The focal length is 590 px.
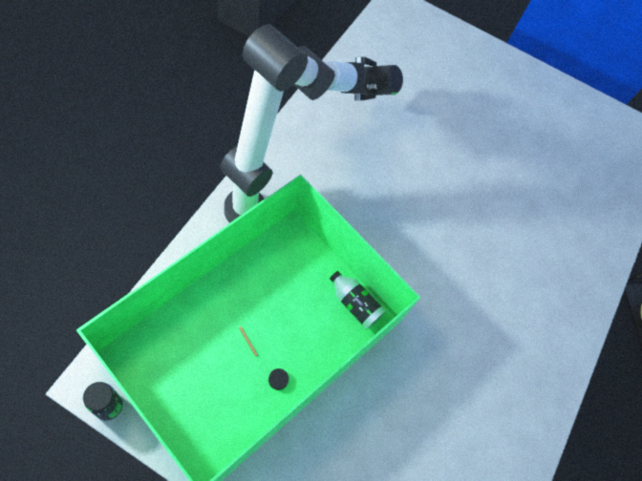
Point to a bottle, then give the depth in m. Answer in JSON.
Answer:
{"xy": [357, 300], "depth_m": 1.391}

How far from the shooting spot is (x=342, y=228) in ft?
4.547

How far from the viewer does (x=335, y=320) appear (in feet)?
4.684

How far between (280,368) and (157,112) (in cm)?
167.0

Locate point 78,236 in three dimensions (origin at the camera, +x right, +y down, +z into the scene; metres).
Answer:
(-0.960, -0.017, 2.314)

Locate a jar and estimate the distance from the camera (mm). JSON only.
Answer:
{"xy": [382, 80], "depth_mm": 1494}

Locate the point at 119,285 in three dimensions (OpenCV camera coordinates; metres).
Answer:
(-0.774, 0.175, 2.250)

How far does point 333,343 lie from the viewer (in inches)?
55.21

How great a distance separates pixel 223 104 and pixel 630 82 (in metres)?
1.652

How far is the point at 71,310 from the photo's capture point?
2183 millimetres

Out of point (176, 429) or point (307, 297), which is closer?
point (176, 429)

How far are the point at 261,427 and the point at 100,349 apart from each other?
402 millimetres

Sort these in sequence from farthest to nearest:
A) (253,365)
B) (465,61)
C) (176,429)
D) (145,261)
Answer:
(145,261) > (465,61) > (253,365) > (176,429)

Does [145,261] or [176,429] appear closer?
[176,429]

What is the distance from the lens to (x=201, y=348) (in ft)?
4.439

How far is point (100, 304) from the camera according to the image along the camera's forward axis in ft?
7.242

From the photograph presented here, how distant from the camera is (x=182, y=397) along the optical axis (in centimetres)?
130.1

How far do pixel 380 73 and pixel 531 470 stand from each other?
1003 millimetres

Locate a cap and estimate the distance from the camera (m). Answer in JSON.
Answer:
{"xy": [278, 379], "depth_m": 1.330}

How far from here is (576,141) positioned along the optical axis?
5.824ft
